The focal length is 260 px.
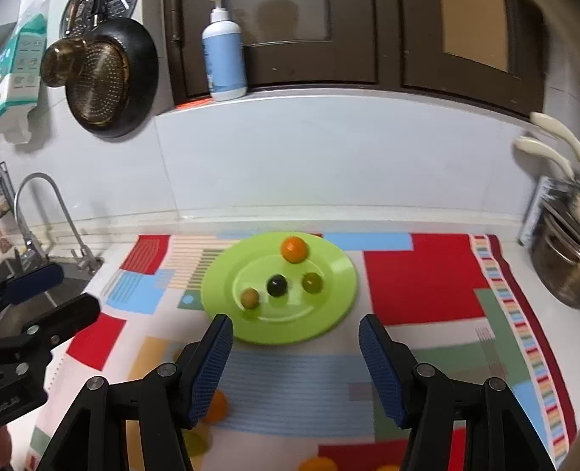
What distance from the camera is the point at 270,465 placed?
0.568 ft

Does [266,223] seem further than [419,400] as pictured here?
Yes

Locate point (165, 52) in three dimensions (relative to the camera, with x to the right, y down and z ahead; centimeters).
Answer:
(-22.5, -33.4, 34.9)

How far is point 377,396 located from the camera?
0.226 m

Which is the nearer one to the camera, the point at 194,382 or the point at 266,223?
the point at 194,382

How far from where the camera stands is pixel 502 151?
331 mm

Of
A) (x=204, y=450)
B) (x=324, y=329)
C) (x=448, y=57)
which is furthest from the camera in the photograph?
(x=448, y=57)

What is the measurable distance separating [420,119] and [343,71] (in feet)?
0.484

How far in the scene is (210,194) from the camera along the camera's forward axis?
1.462ft

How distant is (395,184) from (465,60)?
0.285m

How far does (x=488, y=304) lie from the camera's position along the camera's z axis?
0.301 m

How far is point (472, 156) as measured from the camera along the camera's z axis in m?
0.350

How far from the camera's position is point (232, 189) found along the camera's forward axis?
0.438 m

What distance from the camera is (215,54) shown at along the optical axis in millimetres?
310

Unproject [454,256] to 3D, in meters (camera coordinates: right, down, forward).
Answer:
(0.281, 0.033, 0.385)

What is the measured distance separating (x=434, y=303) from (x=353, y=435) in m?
0.214

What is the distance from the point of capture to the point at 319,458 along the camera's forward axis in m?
0.162

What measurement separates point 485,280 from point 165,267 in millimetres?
548

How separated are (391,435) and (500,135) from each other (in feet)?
1.555

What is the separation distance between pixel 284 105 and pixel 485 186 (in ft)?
1.238

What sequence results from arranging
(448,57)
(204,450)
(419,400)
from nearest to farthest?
(419,400)
(204,450)
(448,57)

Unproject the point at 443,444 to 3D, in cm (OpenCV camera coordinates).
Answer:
(3.6, 4.9, 3.9)

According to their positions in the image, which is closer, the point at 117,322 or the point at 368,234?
the point at 117,322
